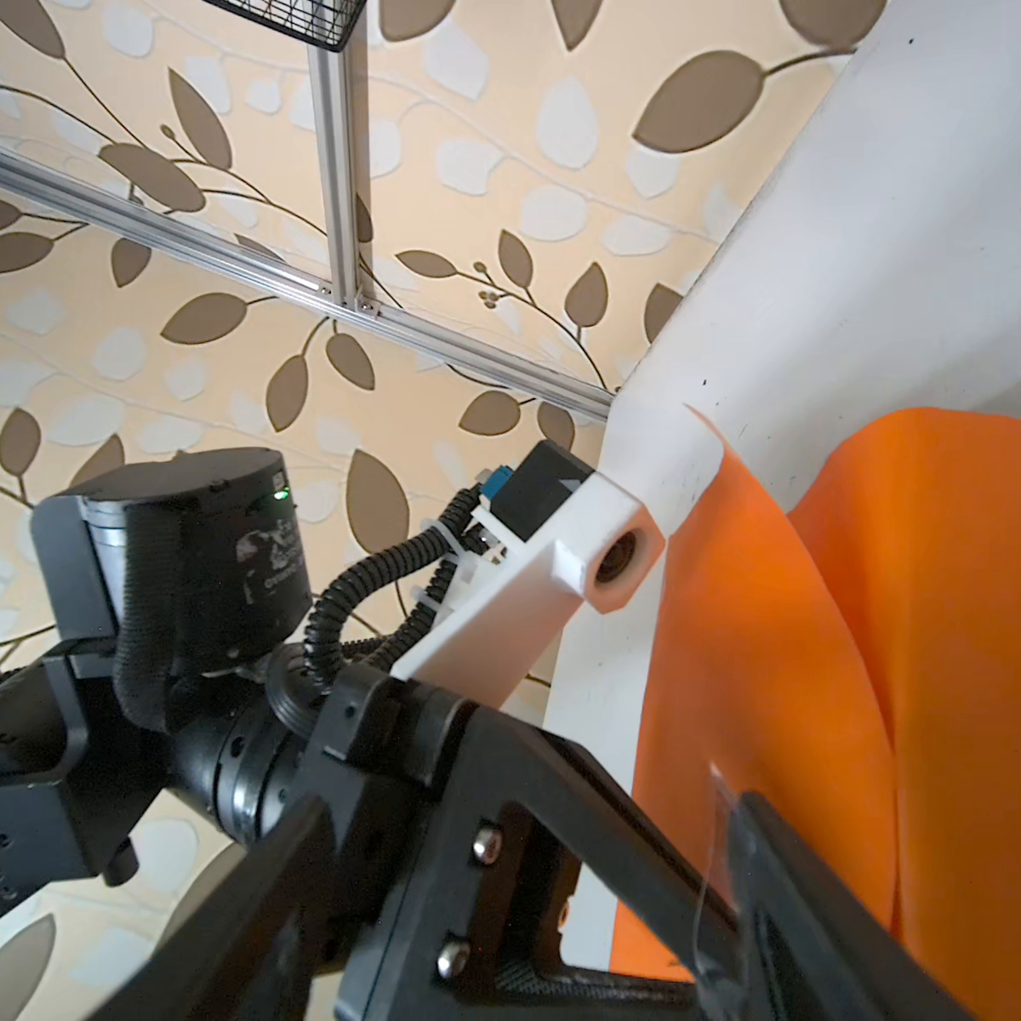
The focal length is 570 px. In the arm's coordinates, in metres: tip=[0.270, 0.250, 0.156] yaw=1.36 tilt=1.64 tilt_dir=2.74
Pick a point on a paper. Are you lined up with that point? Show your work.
Paper: pixel (1019, 662)
Where the gripper would land if lowered straight down: (935, 945)
Gap right in the image ≈ 0.044 m
Gap up in the image ≈ 0.029 m
Image right, in the arm's axes = (cos(yaw), sin(yaw)) = (cos(1.36), sin(1.36)) = (0.209, 0.978)
Image up, in the arm's axes = (-sin(yaw), cos(yaw)) = (-0.978, 0.209)
Move = gap right × image right + gap up × image up = 0.044 × (0.209, 0.978) + 0.029 × (-0.978, 0.209) = (-0.019, 0.049) m
Goal = tip + move = (0.270, 0.250) + (-0.019, 0.049) = (0.251, 0.299) m
Length of the move = √((-0.019)² + 0.049²) = 0.053 m
Lined up (within 0.02 m)? 0.053 ≥ 0.02, so no
